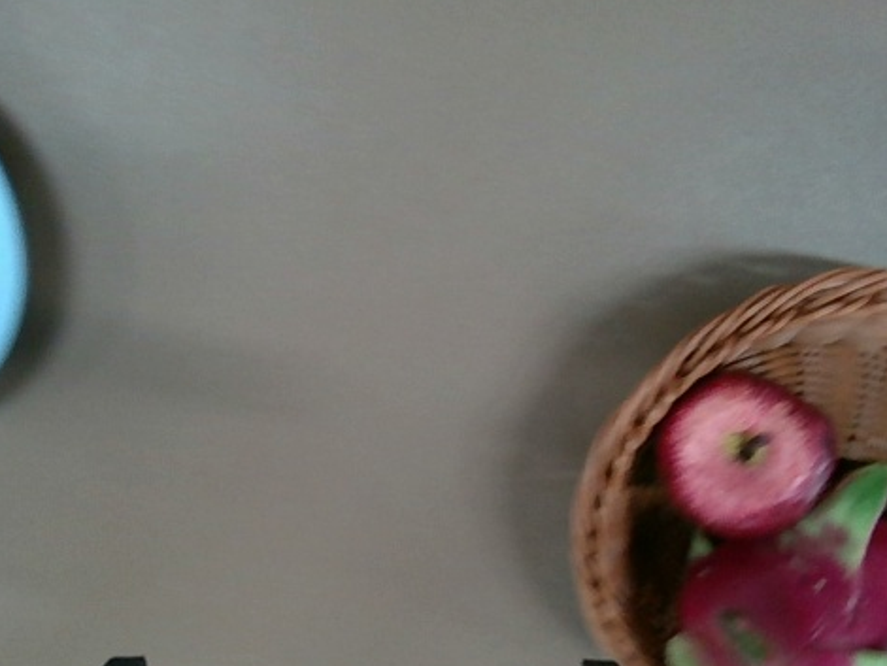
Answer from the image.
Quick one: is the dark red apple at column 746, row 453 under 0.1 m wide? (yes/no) yes
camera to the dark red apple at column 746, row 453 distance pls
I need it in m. 0.302 m
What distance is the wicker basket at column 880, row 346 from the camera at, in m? 0.353 m
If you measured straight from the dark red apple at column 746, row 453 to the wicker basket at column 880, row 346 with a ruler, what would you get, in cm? 11.5 cm
